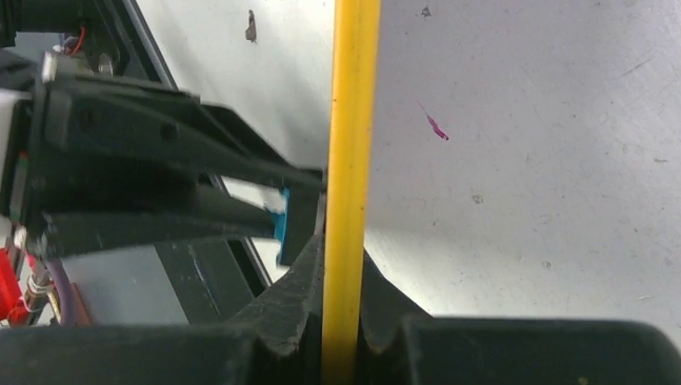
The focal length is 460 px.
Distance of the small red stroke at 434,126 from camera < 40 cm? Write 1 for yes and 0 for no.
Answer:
1
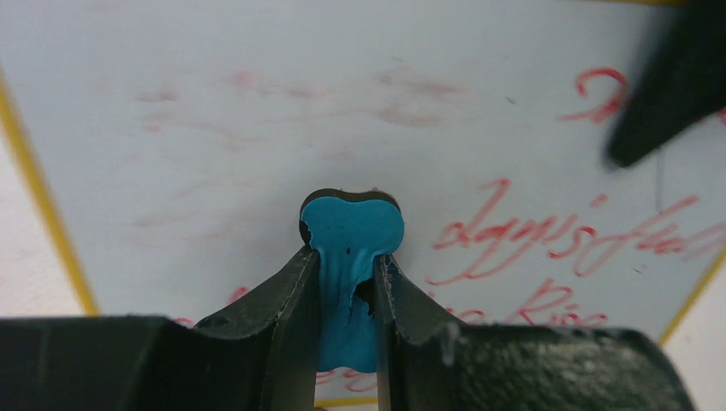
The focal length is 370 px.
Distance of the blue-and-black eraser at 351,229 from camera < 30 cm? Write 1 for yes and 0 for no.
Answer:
1
